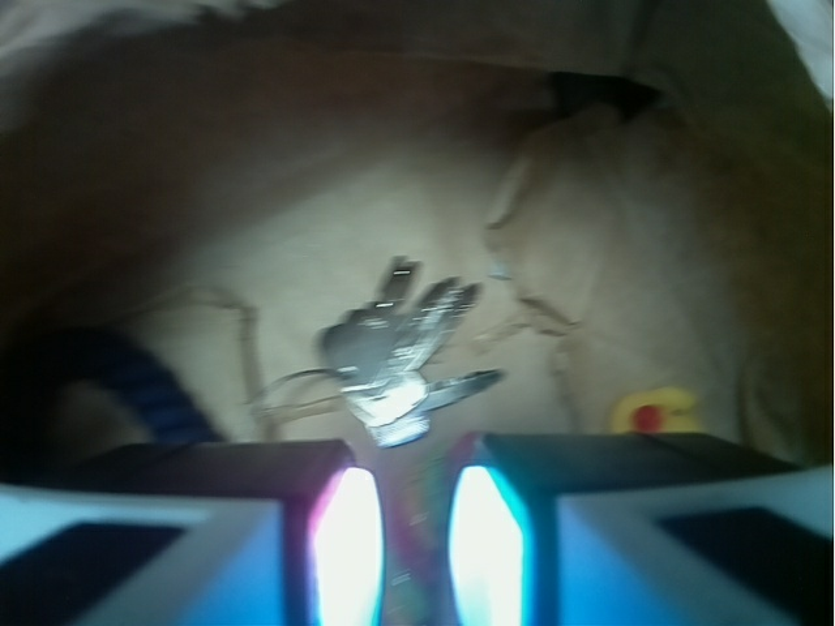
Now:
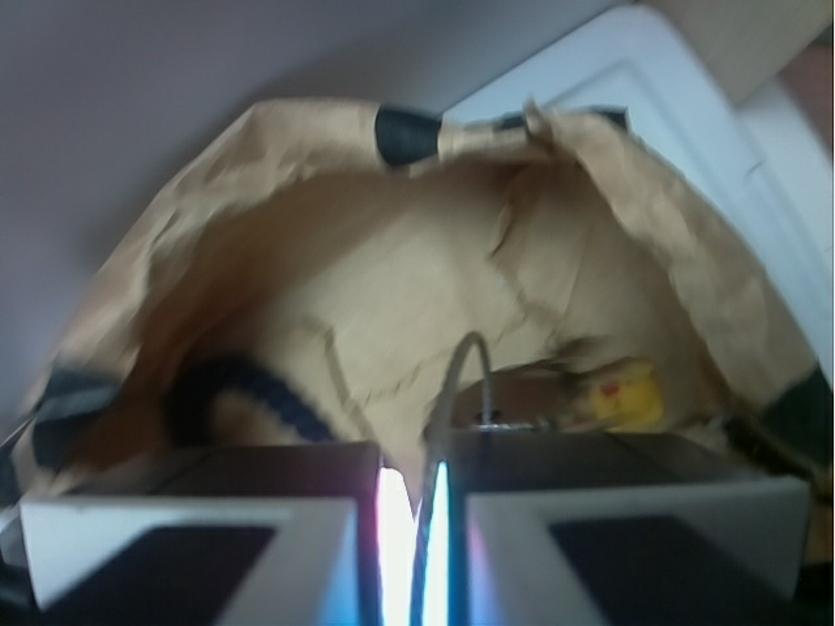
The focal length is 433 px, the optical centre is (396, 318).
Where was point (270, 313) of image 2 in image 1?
[167, 273]
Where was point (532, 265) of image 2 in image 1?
[542, 253]
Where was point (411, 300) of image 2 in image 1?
[374, 280]
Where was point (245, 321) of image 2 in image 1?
[128, 279]
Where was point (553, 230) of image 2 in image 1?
[573, 211]
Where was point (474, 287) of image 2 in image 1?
[461, 273]
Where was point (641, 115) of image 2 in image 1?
hidden
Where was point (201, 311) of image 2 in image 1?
[61, 249]
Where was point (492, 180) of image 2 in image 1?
[499, 139]
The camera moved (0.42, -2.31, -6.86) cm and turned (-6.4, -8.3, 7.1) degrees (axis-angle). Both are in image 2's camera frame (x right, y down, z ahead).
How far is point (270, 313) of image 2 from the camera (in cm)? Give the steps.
In image 1: (167, 273)
Lens distortion: small
With the camera's turn undone = (167, 273) rotated by (6.4, 8.3, -7.1) degrees = (233, 252)
Shift in y = 252 - 313 = -61 px
Pixels from centre = 252 - 318 = -66 px
Depth = (focal length * move down - pixels from centre * move ahead) / shift = (433 * (-2.31) - (-66) * (-6.86)) / (-61) = (-1000.23 - 452.76) / (-61) = -1452.99 / (-61) = 23.8 cm
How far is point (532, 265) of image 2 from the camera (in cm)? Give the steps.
In image 1: (542, 253)
Lens distortion: small
With the camera's turn undone = (542, 253) rotated by (6.4, 8.3, -7.1) degrees = (608, 173)
Shift in y = 173 - 265 = -92 px
Pixels from centre = 173 - 318 = -145 px
Depth = (focal length * move down - pixels from centre * move ahead) / shift = (433 * (-2.31) - (-145) * (-6.86)) / (-92) = (-1000.23 - 994.7) / (-92) = -1994.93 / (-92) = 21.7 cm
